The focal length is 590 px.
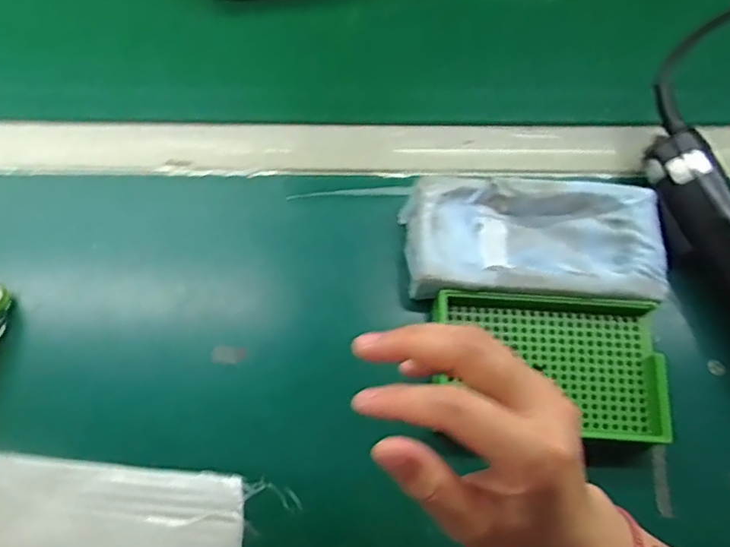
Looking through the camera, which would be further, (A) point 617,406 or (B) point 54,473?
(A) point 617,406

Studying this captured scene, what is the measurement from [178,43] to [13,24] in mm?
240

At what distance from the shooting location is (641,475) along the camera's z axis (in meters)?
0.39

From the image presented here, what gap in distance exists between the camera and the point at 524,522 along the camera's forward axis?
0.750ft

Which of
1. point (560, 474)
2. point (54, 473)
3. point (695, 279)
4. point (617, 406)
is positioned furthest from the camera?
point (695, 279)

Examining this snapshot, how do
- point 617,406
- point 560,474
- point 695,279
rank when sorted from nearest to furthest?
point 560,474 → point 617,406 → point 695,279

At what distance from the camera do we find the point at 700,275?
42.6cm

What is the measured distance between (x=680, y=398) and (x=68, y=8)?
865mm

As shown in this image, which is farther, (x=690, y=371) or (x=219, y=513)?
(x=690, y=371)

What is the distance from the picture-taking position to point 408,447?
0.22 meters

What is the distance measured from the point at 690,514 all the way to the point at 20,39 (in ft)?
3.14

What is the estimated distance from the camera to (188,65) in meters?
0.84

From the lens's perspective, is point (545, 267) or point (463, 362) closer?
point (463, 362)

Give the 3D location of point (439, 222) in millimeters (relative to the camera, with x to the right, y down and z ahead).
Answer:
(46, -32, 410)

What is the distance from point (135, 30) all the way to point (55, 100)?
0.578 feet

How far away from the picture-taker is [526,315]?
0.41 metres

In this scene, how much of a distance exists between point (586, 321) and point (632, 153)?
0.13 meters

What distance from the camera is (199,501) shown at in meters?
0.35

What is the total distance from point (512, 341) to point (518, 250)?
2.53 inches

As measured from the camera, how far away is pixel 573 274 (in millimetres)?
413

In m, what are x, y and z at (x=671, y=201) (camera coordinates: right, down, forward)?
(0.202, -0.045, 0.440)

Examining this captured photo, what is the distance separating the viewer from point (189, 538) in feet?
1.11

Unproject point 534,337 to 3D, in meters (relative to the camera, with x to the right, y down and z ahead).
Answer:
(0.107, 0.044, 0.400)
